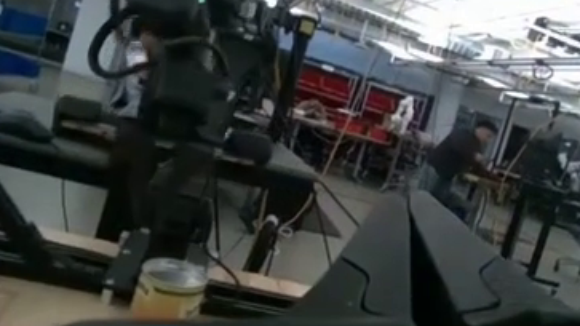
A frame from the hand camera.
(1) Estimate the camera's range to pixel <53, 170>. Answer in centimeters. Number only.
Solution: 109.9
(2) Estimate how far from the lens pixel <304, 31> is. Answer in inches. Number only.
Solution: 71.9
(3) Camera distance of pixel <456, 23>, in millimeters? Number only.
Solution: 5451
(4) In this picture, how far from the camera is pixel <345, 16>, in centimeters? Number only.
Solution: 549.0
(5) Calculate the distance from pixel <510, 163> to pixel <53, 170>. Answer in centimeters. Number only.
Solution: 497.2
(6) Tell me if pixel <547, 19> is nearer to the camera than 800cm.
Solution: Yes
